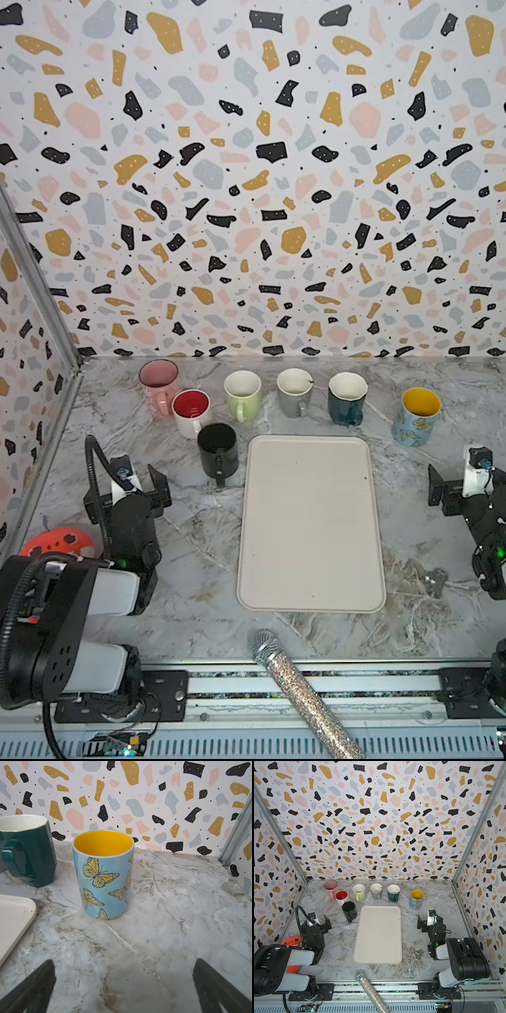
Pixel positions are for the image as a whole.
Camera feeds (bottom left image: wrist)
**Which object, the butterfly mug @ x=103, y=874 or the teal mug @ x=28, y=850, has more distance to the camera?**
the teal mug

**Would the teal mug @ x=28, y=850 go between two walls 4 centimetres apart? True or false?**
false

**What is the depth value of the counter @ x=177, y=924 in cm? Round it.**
around 24 centimetres

